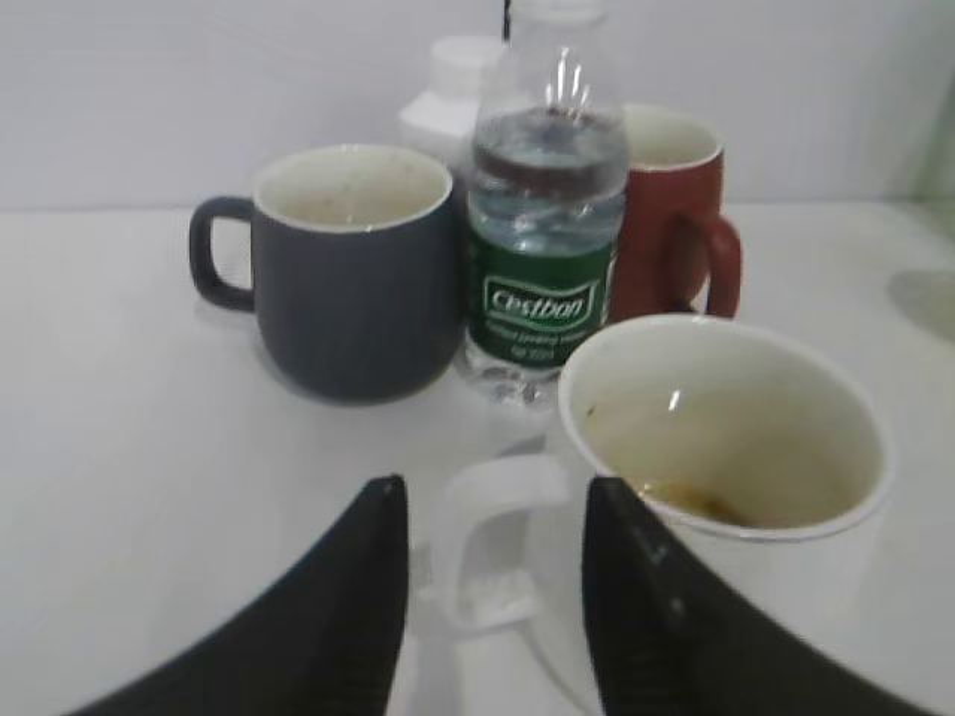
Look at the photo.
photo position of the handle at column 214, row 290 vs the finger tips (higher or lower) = higher
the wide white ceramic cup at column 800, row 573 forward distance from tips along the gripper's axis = 1.3 in
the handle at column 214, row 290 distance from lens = 12.9 in
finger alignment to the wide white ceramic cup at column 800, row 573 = 2.7 in to the right and 1.4 in down
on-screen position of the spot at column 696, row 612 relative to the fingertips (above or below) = below
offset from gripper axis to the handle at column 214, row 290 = 4.8 in to the left and 1.1 in down
